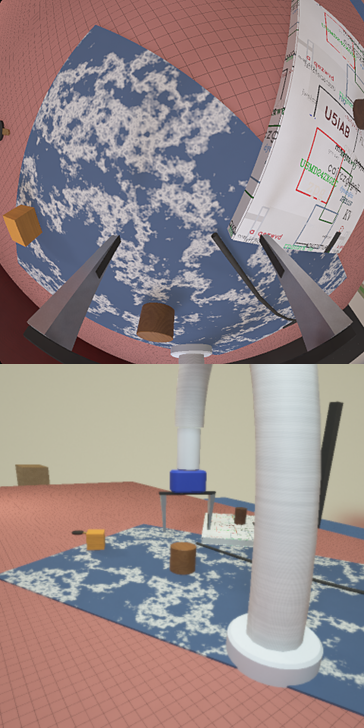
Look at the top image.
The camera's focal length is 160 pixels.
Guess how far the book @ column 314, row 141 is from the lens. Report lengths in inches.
3.2 in
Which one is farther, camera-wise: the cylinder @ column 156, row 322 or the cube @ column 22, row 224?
The cylinder
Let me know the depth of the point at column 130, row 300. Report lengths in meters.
0.151 m
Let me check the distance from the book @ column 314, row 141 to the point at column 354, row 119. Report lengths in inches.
2.5 in
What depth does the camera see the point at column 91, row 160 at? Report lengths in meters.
0.104 m
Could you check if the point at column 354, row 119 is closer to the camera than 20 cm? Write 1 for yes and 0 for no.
1
